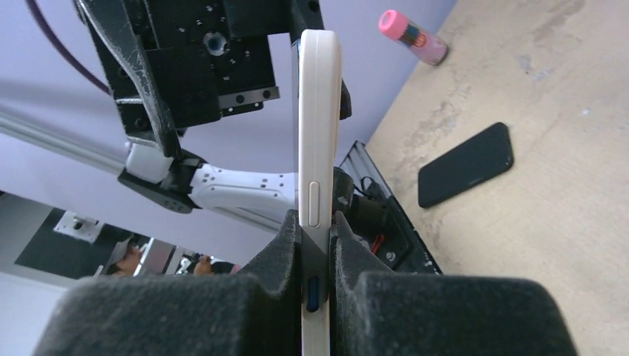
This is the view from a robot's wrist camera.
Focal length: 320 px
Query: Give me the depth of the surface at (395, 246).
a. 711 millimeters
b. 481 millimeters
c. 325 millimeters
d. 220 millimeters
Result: b.
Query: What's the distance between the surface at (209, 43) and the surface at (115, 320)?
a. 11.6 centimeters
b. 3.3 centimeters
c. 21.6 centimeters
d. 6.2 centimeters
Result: c.
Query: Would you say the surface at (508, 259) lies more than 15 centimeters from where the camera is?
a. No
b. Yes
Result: b.
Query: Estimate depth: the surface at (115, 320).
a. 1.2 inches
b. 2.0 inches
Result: a.
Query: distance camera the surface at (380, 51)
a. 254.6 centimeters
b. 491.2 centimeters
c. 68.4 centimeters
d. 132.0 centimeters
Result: c.
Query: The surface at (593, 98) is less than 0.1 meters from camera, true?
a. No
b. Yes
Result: a.
